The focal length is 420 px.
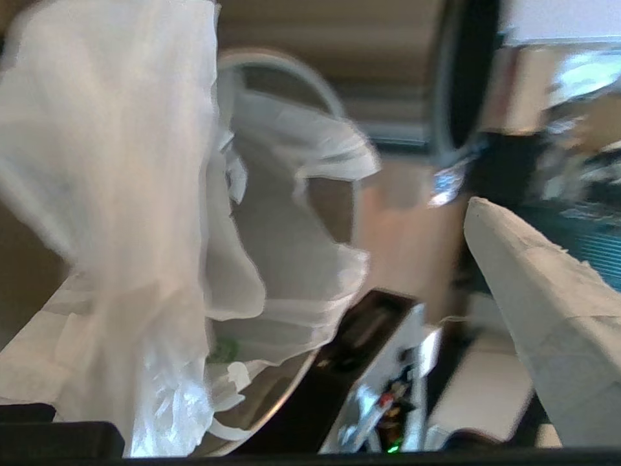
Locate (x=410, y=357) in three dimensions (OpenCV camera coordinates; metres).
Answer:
(0.171, 0.217, 0.742)

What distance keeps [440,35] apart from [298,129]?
172 millimetres

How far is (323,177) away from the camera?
0.27 meters

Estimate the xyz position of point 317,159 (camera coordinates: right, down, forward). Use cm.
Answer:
(0.3, -4.3, 25.0)

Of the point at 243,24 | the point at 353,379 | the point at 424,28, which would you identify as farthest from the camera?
the point at 353,379

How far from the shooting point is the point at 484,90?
49.3 centimetres

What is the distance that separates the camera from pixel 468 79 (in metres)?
0.49

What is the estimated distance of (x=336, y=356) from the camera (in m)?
0.59

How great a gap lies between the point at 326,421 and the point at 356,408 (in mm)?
67

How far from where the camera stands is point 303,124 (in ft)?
0.78

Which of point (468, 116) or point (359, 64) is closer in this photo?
point (359, 64)

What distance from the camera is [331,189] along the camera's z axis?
0.903 feet

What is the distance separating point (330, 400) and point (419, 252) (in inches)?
45.39

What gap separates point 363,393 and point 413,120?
1.242 feet

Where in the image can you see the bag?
(119, 168)

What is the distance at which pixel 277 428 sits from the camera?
1.736ft

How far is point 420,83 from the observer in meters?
0.35

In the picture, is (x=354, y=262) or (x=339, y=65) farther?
(x=339, y=65)
